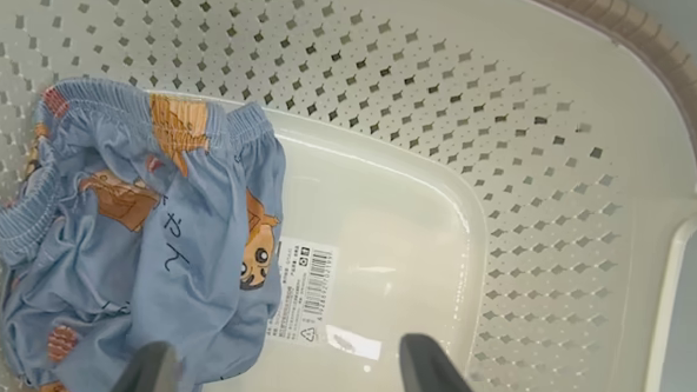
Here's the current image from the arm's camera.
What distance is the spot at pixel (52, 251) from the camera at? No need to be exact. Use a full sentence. Measured from the camera, the spot at pixel (52, 251) is 9 inches away.
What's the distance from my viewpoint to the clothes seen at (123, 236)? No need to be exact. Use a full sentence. The clothes seen at (123, 236) is at a depth of 10 inches.
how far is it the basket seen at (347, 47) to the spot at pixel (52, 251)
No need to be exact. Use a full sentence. The 3D distance between the basket seen at (347, 47) and the spot at pixel (52, 251) comes to 6 inches.
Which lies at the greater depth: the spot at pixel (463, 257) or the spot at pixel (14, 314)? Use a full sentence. Between the spot at pixel (463, 257) and the spot at pixel (14, 314), the more distant from the lens is the spot at pixel (463, 257).
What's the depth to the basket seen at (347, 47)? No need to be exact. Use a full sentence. The distance between the lens and the basket seen at (347, 47) is 11 inches.
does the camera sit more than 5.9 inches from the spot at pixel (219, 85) Yep
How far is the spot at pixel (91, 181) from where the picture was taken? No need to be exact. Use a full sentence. Relative to the camera, the spot at pixel (91, 181) sits at a depth of 10 inches.
